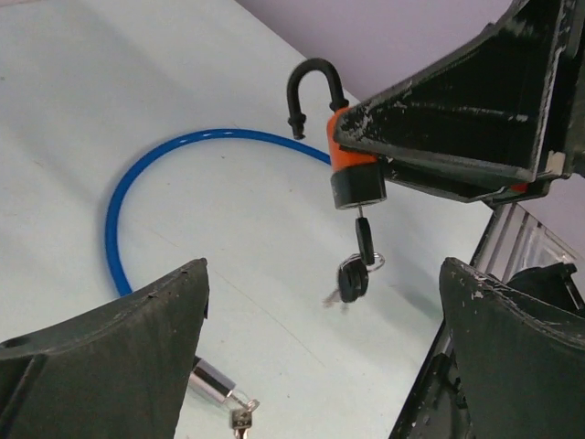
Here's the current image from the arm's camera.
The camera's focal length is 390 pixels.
A string stretched from point 265,410 to point 43,124 would measure 39.5 centimetres.
Looking through the camera, point 508,63 is about 15.6 centimetres away.
The Euclidean distance from point 510,112 to point 515,356 measures 11.1 centimetres.
Point 265,410 and point 510,112 differ in depth, and the closer of them is point 510,112.
Going straight from point 268,130 to point 508,63 covers 45.0 centimetres.
Measured from the camera, point 515,356 is 8.3 centimetres away.
From where the picture was taken, point 43,124 is about 46.7 centimetres away.
The z-distance from the camera to point 326,155 is 58.3 centimetres.
